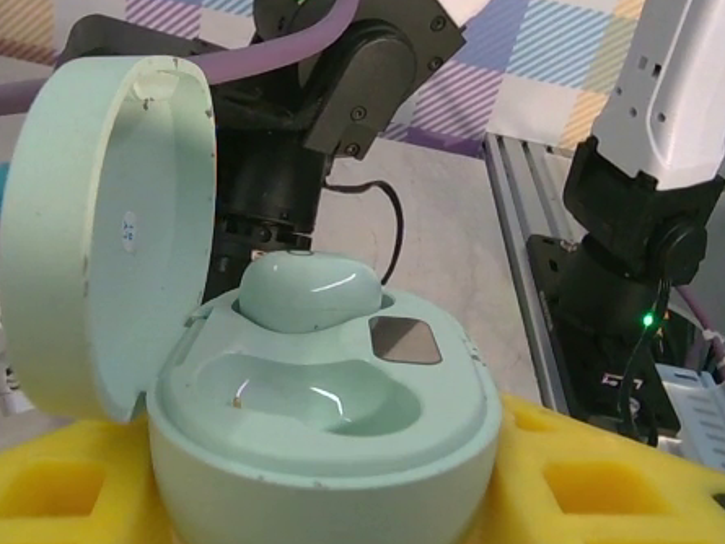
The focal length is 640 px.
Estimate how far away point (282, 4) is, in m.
0.268
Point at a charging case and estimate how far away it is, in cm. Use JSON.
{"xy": [323, 408], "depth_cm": 6.8}
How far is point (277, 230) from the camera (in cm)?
28.0
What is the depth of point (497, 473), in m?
0.064
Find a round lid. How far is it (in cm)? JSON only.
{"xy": [142, 118], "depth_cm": 7.5}
